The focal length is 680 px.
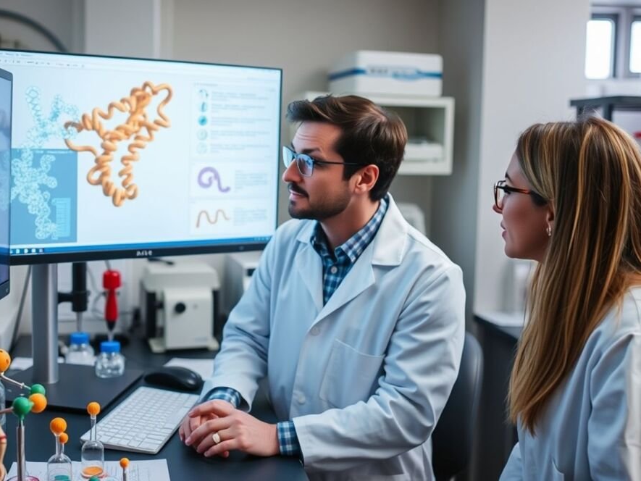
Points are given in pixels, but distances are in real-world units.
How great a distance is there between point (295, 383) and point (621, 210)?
0.72m

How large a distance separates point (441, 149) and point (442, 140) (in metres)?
0.05

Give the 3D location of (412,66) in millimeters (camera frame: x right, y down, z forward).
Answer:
(316, -598, 2344)

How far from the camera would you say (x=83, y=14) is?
2.26 meters

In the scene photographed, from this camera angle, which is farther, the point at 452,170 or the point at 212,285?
the point at 452,170

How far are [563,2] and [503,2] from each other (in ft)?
0.74

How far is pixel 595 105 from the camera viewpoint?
87.0 inches

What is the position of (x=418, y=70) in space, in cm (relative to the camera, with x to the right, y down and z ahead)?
(34, -59, 235)

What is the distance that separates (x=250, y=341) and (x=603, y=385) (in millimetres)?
818

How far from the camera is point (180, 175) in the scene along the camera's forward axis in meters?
1.55

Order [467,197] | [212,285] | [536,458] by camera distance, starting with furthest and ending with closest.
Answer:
[467,197], [212,285], [536,458]

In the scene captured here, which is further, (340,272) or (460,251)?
(460,251)

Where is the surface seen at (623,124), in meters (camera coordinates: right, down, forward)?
(1.22, -0.47, 2.75)

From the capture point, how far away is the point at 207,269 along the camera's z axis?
2068mm

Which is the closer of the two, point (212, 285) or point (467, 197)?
point (212, 285)

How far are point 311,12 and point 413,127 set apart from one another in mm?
589

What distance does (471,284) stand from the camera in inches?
95.8

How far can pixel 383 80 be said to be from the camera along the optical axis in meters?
2.32

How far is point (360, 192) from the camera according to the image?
4.95 ft

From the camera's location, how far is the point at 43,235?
136cm

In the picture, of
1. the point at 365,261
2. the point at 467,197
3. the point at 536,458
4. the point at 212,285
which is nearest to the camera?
the point at 536,458

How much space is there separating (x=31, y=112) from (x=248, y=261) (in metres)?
1.01

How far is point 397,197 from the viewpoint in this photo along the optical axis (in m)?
2.75
